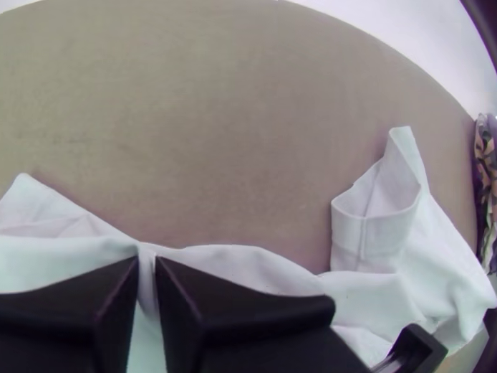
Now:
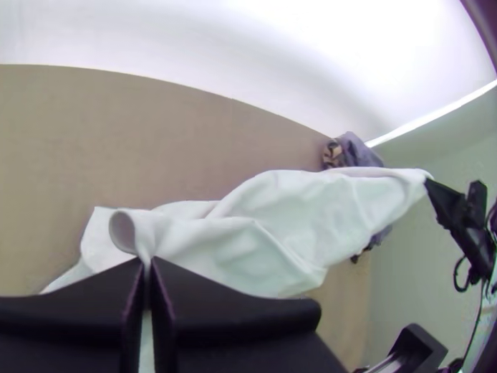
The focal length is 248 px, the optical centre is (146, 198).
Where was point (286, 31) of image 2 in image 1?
out of view
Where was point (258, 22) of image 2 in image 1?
out of view
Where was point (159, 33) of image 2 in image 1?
out of view
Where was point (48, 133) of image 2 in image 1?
[61, 121]
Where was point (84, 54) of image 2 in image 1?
out of view
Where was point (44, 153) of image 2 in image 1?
[55, 168]
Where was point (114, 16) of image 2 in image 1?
out of view
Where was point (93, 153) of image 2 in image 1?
[165, 159]
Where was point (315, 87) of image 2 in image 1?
out of view
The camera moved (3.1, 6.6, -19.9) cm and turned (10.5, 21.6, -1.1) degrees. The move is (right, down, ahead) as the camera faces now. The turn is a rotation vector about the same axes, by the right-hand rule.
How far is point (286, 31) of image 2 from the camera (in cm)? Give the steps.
Same point in image 1: out of view, so can't triangulate
Depth ≈ 31.9 cm
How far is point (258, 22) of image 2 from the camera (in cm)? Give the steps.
Same point in image 1: out of view, so can't triangulate
Depth ≈ 31.2 cm
